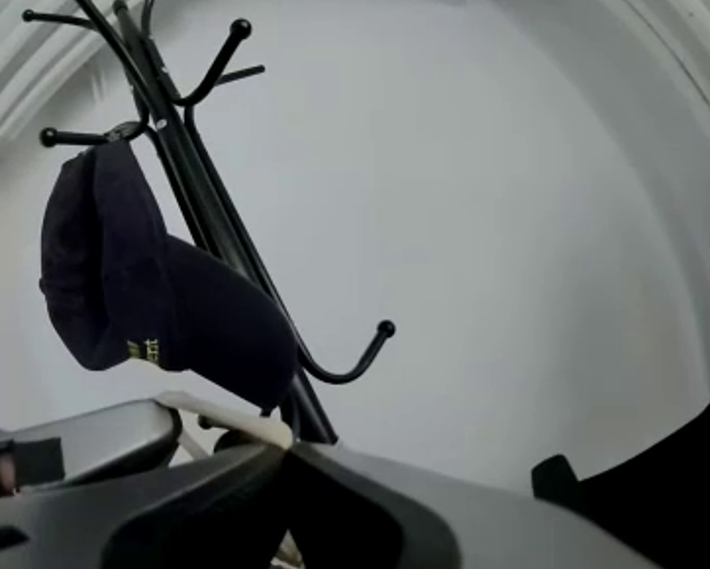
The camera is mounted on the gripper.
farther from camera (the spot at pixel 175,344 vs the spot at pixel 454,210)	the spot at pixel 454,210
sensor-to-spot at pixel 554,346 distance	85.0 centimeters
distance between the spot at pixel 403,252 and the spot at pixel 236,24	73.3 centimeters
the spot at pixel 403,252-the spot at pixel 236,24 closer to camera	the spot at pixel 236,24
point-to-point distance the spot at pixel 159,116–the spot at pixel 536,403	110.0 centimeters
